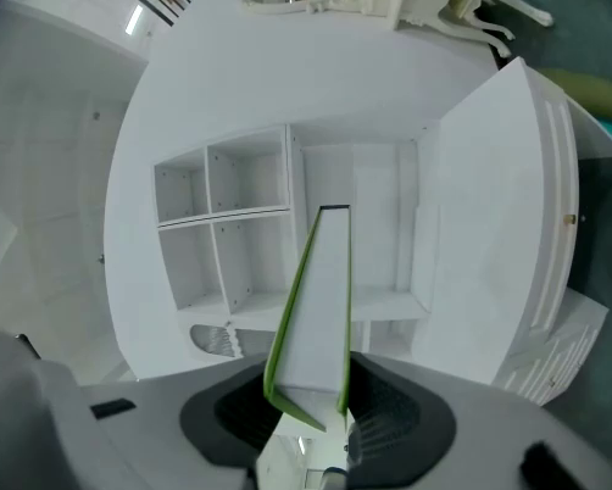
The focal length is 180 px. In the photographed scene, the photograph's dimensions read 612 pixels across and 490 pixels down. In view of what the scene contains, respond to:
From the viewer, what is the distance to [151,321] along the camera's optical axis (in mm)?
1147

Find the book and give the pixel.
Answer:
[318, 316]

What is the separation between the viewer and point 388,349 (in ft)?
2.519

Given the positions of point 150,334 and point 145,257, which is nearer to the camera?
point 145,257

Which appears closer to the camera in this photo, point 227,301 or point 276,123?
point 276,123

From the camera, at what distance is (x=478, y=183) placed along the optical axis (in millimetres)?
354

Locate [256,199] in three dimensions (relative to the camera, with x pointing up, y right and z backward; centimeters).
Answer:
(22.3, -23.9, -87.7)

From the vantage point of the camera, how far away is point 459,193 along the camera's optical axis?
0.443 meters

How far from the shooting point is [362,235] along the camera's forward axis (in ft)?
2.703

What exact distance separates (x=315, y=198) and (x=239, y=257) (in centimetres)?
44.8

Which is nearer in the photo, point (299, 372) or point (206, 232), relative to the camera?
point (299, 372)

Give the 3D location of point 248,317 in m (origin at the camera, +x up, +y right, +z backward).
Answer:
(-0.297, -0.243, -0.712)

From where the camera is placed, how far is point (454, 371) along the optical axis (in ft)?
1.275

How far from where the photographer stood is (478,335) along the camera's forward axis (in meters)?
0.325

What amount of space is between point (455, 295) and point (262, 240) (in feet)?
2.714

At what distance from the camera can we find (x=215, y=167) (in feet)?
2.224

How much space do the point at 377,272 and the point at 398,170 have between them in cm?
48.3

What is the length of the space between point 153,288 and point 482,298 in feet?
5.552
